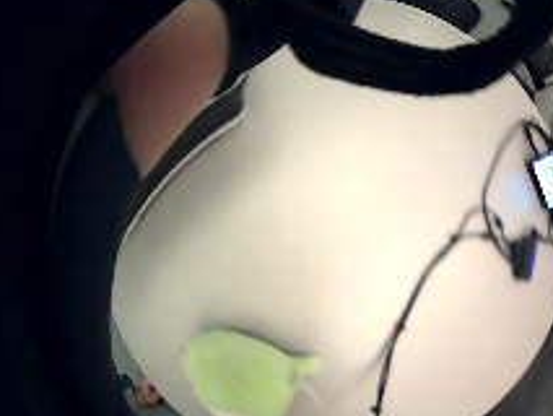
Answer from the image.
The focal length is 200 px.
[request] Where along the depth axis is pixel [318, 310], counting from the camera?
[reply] 0.224 meters
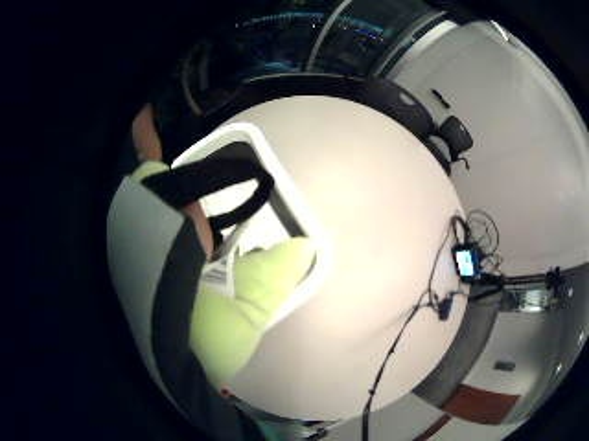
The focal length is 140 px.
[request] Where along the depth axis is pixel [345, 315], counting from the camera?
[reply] 0.293 meters
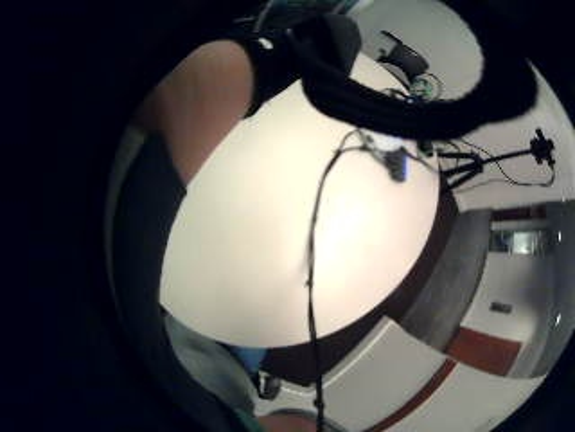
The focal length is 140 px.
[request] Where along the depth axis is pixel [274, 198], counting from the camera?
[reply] 0.232 meters
